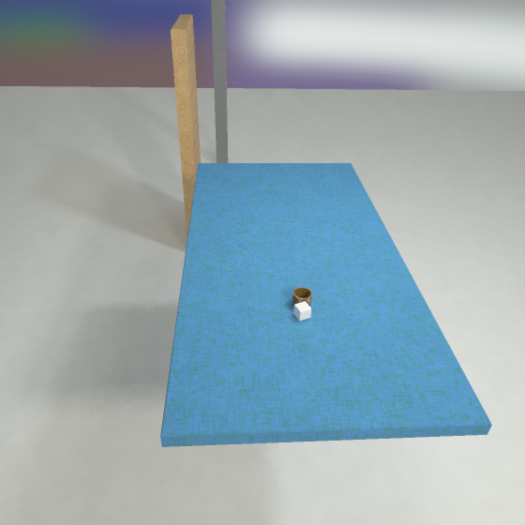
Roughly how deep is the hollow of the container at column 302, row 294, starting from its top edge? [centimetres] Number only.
2.1
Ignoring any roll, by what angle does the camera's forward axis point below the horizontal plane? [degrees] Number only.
35
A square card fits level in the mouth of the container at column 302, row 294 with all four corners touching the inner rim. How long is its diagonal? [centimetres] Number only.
3.4
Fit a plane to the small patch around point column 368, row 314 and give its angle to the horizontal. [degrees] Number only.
0
